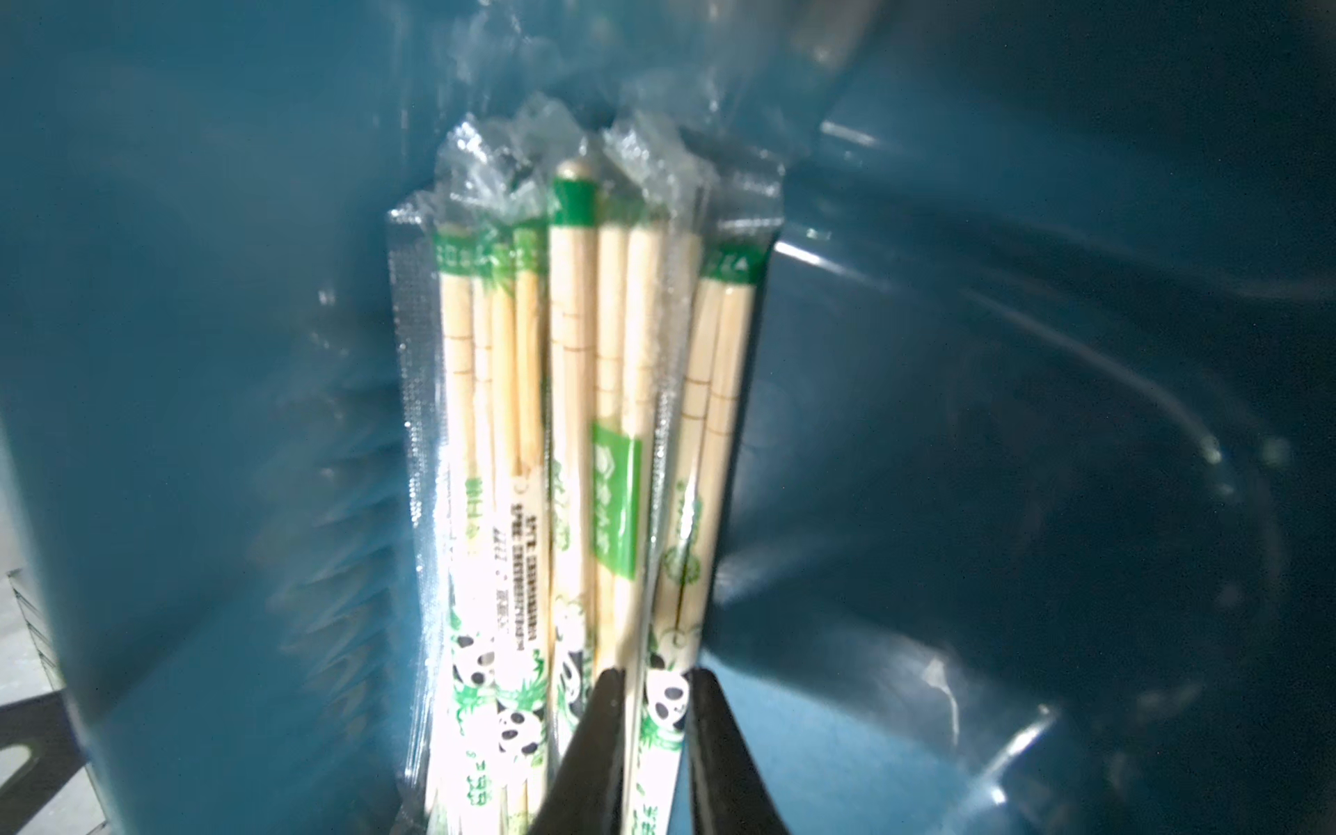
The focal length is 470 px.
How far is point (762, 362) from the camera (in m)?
0.079
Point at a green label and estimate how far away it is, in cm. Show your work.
Pixel: (614, 447)
Endpoints: (612, 570), (618, 433)
Size in pixels = √((618 − 612)² + (570 − 433)²) = 137 px
True size ≈ 2.5 cm
Distance from the camera = focal length × true size / size in pixels = 470 × 2.5 / 137 = 8.6 cm
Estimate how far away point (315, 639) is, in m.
0.114
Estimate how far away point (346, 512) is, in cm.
10.7
